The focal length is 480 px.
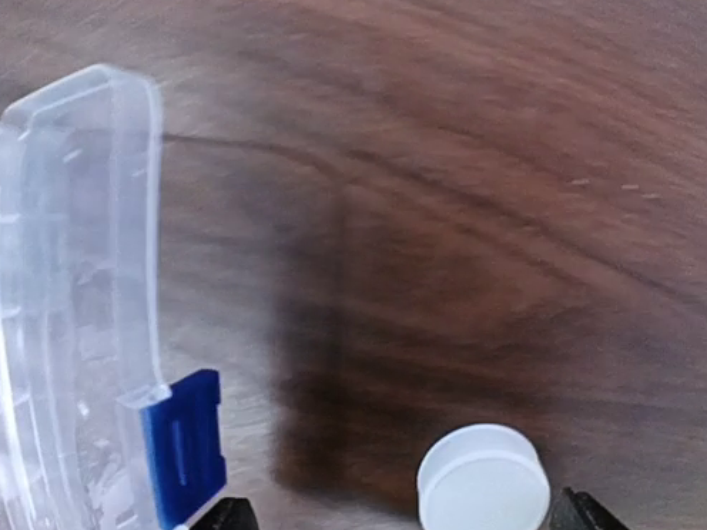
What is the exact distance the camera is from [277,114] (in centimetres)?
10.0

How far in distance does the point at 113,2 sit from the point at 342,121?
0.071 meters

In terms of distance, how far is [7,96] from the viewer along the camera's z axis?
0.354ft

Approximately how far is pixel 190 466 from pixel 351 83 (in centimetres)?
8.2

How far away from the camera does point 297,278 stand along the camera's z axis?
0.103m

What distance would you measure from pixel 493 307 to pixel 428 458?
0.119 feet

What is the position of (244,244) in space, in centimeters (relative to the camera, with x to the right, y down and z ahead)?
(-2.4, -0.4, 10.3)

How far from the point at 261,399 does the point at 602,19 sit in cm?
11.6

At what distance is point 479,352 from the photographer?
100 millimetres

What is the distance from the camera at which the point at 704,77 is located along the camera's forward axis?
0.087 meters

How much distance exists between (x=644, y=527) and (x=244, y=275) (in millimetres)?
121

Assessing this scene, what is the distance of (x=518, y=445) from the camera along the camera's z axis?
0.093 m

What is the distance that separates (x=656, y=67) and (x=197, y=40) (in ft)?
0.346

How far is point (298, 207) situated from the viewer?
0.332ft

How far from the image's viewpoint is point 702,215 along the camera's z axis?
0.296ft

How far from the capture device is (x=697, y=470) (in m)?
0.096

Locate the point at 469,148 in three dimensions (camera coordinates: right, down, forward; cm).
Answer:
(2.4, -2.4, 9.6)

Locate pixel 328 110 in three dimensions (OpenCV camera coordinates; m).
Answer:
(-0.006, -0.032, 0.098)
